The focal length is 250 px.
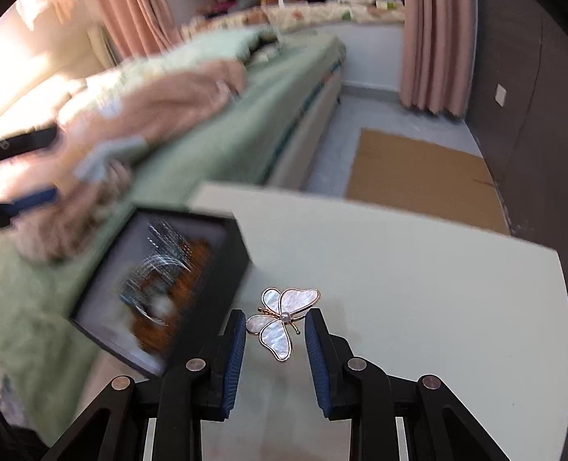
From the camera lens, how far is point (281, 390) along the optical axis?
149 mm

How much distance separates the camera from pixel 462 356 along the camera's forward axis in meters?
0.14

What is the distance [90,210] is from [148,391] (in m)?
0.31

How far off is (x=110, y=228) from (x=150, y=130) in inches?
7.63

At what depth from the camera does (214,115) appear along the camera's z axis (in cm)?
44.3

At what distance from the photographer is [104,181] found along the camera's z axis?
0.945ft

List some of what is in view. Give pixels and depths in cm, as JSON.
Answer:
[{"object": "black box", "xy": [229, 267], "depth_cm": 17.8}, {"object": "mother-of-pearl butterfly brooch", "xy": [290, 299], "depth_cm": 14.2}, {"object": "white table", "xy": [413, 279], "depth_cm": 18.9}]

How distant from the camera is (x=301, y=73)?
2.108 ft

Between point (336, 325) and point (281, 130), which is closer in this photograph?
point (336, 325)

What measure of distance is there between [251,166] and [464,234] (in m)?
0.35

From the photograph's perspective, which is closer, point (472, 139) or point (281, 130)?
point (281, 130)

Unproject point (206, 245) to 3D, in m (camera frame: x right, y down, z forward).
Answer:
(-0.063, 0.011, 0.198)

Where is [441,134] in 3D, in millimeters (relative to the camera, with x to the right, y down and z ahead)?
(865, -549, 1123)

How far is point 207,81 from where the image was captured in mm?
461

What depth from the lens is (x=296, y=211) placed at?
25.2cm

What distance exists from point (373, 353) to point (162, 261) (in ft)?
0.60

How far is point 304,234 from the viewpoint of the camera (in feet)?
0.76

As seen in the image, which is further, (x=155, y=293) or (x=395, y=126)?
(x=395, y=126)
